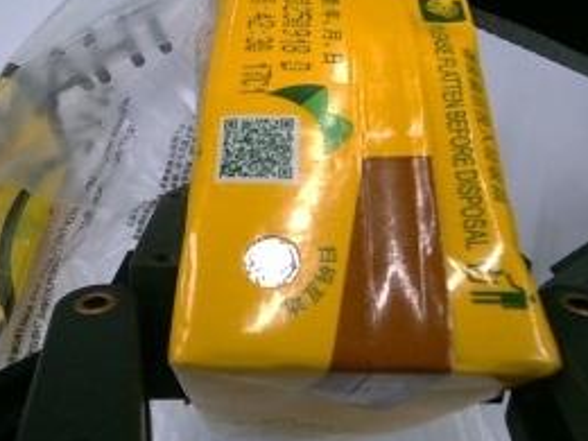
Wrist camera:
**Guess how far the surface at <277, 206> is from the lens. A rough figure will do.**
7 cm

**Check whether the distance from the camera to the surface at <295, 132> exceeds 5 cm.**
Yep

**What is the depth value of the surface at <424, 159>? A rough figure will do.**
8 cm

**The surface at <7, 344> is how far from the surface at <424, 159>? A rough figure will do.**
18 cm

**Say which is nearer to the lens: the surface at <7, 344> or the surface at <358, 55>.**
The surface at <358, 55>

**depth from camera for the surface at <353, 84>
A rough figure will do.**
8 cm

